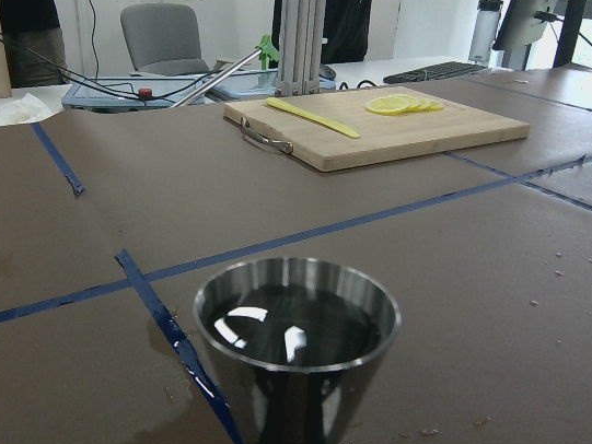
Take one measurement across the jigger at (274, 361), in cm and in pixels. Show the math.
Physical span ≈ 5.3 cm
Opposite edges: (210, 361), (380, 361)
Span in pixels = 380 - 210 = 170 px
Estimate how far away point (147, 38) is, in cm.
220.5
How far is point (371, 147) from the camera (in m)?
0.550
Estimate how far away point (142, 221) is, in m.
0.415
